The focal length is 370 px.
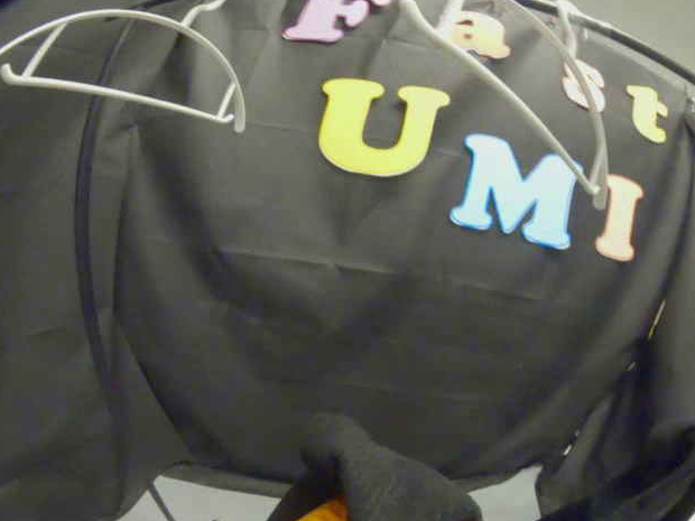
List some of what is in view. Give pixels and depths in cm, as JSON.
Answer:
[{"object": "black garment", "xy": [371, 482], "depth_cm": 9.0}]

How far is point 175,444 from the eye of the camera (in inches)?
41.98

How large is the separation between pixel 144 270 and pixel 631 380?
1624mm

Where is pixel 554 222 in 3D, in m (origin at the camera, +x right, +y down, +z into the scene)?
(0.546, -0.135, 0.840)

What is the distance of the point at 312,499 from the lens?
10.7cm

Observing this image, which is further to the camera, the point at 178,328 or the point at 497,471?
the point at 497,471

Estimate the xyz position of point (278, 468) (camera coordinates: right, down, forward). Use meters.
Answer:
(-0.268, 0.842, 1.071)

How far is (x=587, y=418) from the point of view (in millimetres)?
1018

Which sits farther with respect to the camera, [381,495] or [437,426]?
[437,426]

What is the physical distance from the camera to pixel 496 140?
0.834m

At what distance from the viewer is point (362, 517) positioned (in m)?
0.077

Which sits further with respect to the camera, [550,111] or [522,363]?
[522,363]

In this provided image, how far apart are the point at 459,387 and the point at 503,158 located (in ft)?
2.473

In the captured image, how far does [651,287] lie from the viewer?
812mm

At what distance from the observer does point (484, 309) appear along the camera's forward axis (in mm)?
903

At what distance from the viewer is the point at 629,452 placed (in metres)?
0.749

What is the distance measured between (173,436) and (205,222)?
902 millimetres

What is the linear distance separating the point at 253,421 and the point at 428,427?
572 mm
